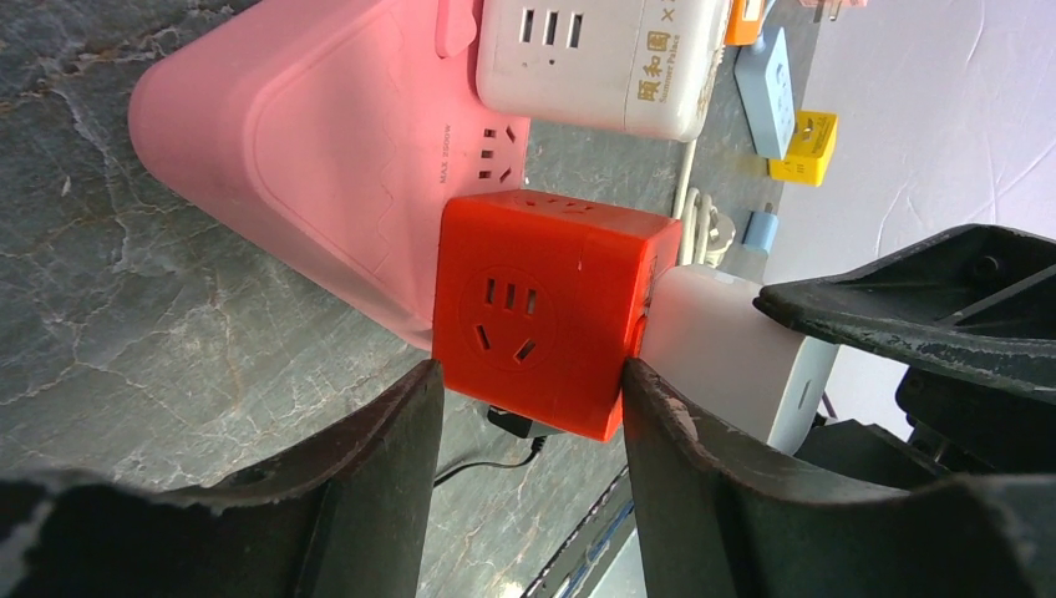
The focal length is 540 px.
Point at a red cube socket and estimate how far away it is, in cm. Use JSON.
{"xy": [556, 261], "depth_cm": 14.1}
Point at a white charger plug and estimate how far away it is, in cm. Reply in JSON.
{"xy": [599, 65], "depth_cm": 13.1}
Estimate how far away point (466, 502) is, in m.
0.28
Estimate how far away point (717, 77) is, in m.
0.41
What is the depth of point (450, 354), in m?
0.16
